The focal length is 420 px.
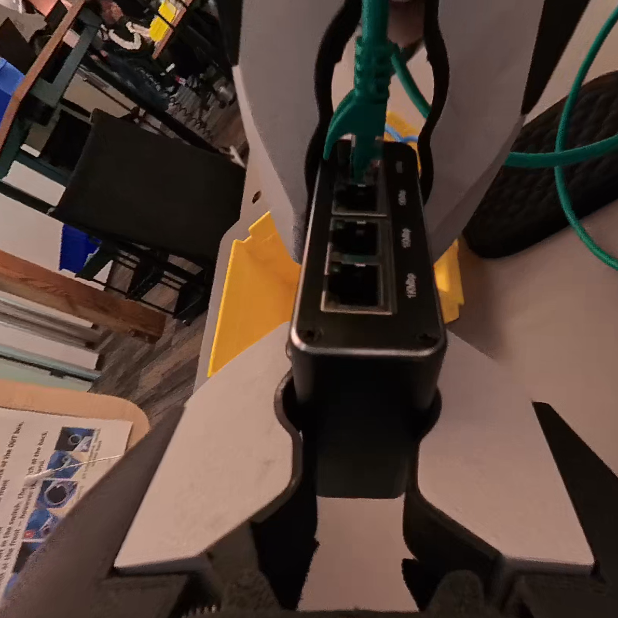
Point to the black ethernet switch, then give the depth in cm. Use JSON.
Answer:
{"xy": [365, 288], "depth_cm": 8.4}

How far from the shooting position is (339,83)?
81.8cm

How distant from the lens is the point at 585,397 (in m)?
0.266

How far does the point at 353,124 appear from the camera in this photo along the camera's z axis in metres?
0.107

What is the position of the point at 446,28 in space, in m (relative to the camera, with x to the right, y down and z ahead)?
(0.036, -0.070, 0.110)

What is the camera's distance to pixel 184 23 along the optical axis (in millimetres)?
3931

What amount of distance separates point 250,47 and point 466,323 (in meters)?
0.314

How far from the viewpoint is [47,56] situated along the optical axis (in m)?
2.312

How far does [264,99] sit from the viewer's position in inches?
4.83

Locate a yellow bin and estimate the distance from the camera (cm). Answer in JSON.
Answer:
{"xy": [244, 293], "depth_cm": 58.3}

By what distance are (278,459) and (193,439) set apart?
0.019 metres

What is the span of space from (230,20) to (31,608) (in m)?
0.130

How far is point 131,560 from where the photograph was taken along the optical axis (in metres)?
0.063

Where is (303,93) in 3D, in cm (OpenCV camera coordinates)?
(0.0, -5.6, 12.0)

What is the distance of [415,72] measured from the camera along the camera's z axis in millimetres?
664
